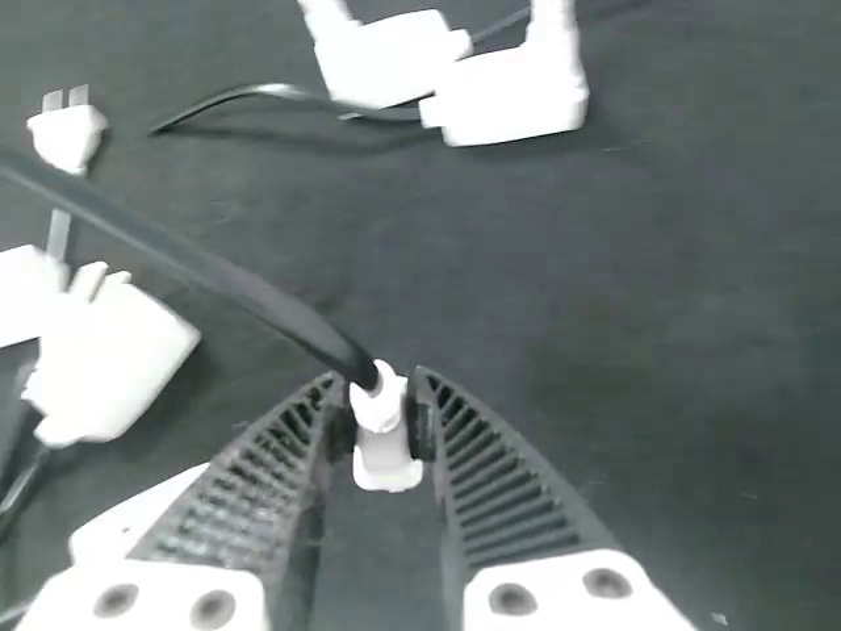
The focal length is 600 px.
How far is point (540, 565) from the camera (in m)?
0.08
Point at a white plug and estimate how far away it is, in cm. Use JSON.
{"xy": [527, 91], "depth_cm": 21.5}
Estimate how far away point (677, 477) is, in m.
0.18
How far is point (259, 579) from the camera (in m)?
0.08
